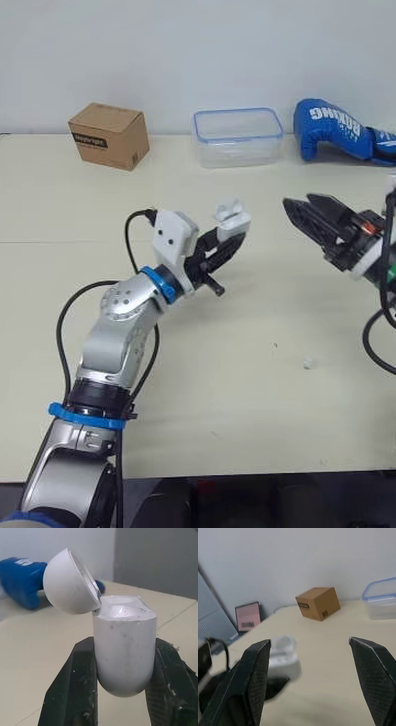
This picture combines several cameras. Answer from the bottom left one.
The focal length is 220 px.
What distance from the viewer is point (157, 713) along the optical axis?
69 mm

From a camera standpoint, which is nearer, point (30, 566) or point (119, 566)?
point (30, 566)

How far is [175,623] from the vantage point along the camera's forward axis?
46.8 cm

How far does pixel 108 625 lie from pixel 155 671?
0.88 inches

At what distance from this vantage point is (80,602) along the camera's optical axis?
0.235ft

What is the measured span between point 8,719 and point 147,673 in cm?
20.4

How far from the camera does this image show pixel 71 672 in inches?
2.69

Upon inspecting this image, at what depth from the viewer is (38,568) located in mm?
521

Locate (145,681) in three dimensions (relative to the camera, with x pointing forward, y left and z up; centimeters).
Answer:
(7.3, -1.5, -1.8)

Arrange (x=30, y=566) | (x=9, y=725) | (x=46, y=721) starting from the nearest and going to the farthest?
1. (x=46, y=721)
2. (x=9, y=725)
3. (x=30, y=566)

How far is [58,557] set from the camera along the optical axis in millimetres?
71

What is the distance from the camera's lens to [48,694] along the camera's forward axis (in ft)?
0.207

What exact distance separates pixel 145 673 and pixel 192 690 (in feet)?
0.051

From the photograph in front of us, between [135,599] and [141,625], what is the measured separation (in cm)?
1.4

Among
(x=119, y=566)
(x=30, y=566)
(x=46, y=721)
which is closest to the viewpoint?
(x=46, y=721)

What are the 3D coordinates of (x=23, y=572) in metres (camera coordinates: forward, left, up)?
(0.515, 0.176, 0.128)

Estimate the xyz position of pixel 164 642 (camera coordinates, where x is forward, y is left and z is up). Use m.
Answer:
(0.081, -0.024, -0.006)

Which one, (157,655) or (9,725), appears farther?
(9,725)

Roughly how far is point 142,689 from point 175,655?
16 millimetres

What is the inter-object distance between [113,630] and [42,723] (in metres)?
0.033

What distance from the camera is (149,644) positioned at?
7.0cm

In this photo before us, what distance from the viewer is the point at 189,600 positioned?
0.637m

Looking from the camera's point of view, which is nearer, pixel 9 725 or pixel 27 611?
pixel 9 725
